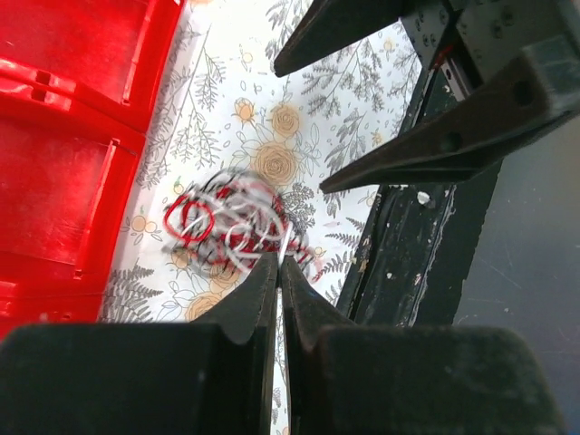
Say the depth of the point at [49, 236]. [centimeters] Format: JSON
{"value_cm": 26.9}

Work out how far the point at [268, 291] is from the camera's viewpoint. [centimeters] Format: JSON
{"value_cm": 10.1}

What depth does the camera see the point at [457, 287] at in centimeters? Format: JSON
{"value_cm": 39.2}

